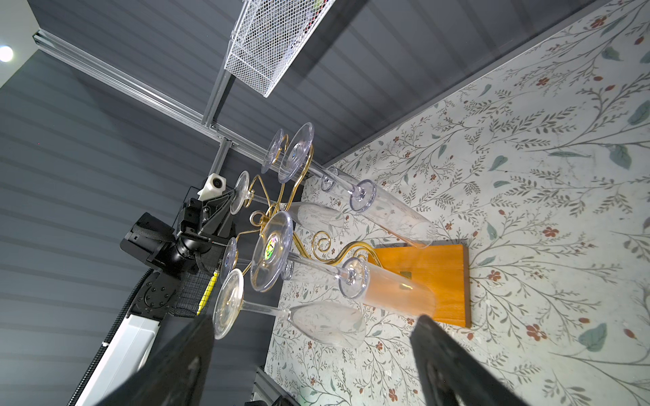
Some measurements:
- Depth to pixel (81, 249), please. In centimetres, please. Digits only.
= 63.2
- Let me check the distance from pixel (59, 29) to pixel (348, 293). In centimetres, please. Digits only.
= 102.7
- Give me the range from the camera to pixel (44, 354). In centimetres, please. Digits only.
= 55.6
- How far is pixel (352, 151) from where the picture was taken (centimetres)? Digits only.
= 81.4
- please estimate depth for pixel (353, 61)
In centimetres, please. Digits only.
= 55.9
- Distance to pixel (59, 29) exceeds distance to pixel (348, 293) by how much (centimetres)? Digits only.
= 39.4
